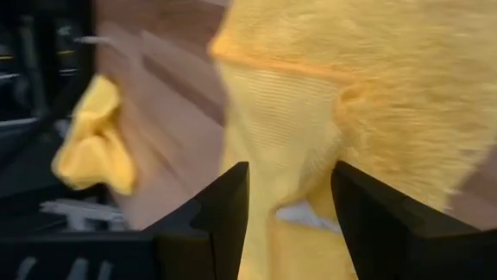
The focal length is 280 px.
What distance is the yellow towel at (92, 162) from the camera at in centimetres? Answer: 40.9 cm
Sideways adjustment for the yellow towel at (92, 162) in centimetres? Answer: 26.8 cm to the left
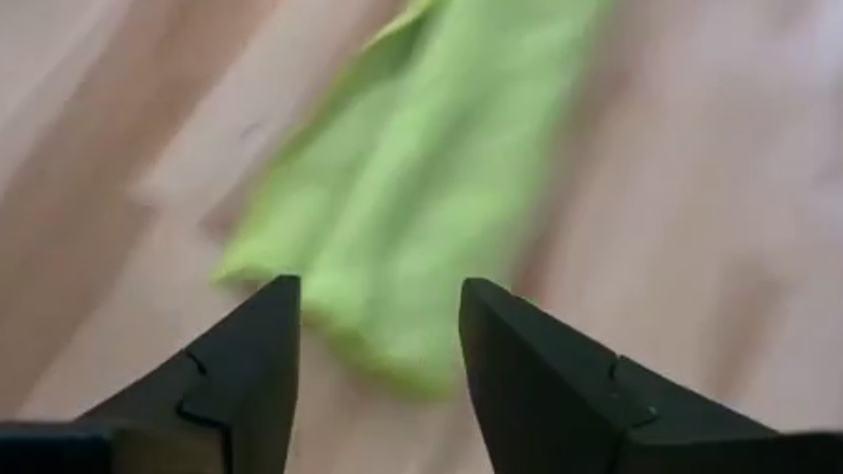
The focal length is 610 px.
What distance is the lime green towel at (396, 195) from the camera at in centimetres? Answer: 22.7 cm
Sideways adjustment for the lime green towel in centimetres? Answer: 1.2 cm to the right
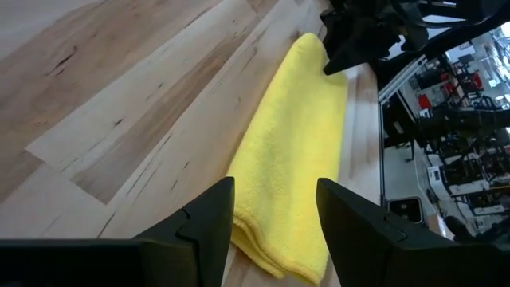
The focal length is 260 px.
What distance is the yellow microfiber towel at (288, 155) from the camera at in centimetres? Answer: 25.9 cm
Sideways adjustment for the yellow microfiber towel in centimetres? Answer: 2.1 cm to the right
